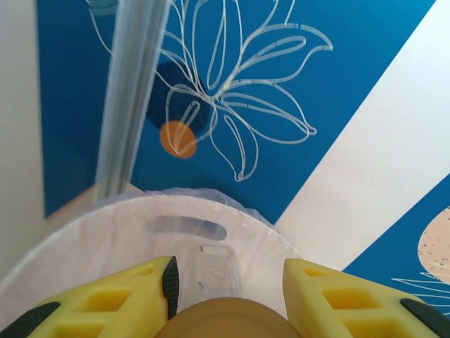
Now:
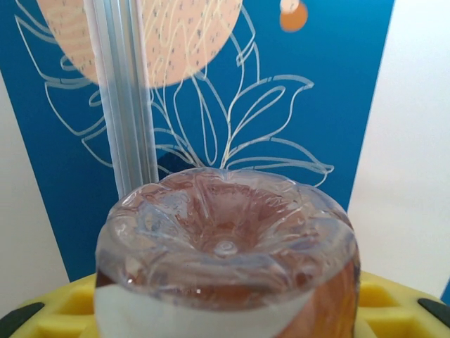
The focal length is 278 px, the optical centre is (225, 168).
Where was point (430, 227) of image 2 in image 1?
[369, 208]
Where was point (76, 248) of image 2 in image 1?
[55, 119]
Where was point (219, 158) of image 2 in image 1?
[218, 85]
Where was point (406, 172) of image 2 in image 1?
[373, 157]
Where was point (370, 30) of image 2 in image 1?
[405, 16]
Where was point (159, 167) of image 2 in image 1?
[157, 73]
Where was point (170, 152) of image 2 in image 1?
[173, 61]
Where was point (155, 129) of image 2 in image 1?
[166, 33]
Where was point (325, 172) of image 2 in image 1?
[308, 133]
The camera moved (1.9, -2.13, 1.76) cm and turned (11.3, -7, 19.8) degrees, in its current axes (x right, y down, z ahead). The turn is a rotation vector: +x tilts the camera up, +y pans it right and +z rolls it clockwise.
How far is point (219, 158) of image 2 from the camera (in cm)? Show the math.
In image 1: (218, 85)
Lens distortion: small
Corrected for the turn = (218, 85) rotated by (-11.3, 7, -19.8) degrees = (234, 142)
Disparity in y = 142 - 158 = -16 px
Pixels from centre = 142 - 168 = -26 px
Depth = (focal length * move down - pixels from centre * move ahead) / disparity = (278 * (-2.13) - (-26) * 1.76) / (-16) = (-592.14 - (-45.76)) / (-16) = -546.38 / (-16) = 34.1 cm
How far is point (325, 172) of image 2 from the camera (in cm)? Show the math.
In image 1: (308, 133)
Lens distortion: small
Corrected for the turn = (308, 133) rotated by (-11.3, 7, -19.8) degrees = (336, 154)
Disparity in y = 154 - 172 = -18 px
Pixels from centre = 154 - 168 = -14 px
Depth = (focal length * move down - pixels from centre * move ahead) / disparity = (278 * (-2.13) - (-14) * 1.76) / (-18) = (-592.14 - (-24.64)) / (-18) = -567.5 / (-18) = 31.5 cm
